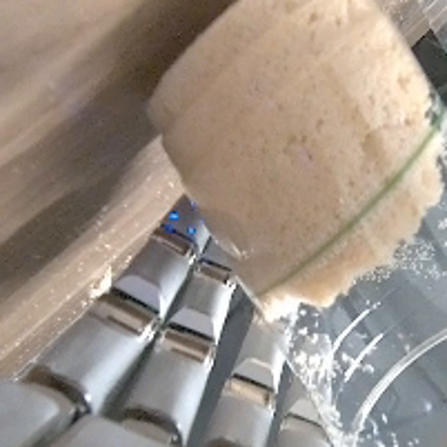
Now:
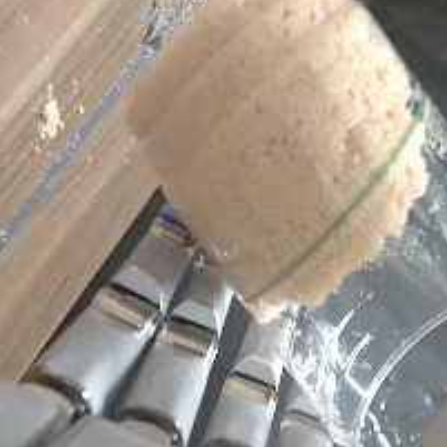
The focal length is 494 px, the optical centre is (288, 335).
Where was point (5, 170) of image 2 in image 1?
[58, 324]
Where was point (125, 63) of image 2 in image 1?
hidden
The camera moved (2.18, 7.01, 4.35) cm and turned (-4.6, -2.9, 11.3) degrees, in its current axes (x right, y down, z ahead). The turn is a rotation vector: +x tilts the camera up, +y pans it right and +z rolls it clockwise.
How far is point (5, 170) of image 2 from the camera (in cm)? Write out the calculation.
In image 1: (58, 324)
Lens distortion: small, but non-square pixels can throw off triangulation
Depth ≈ 24.0 cm
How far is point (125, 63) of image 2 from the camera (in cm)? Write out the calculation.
In image 1: hidden, so can't triangulate
Depth ≈ 29.4 cm
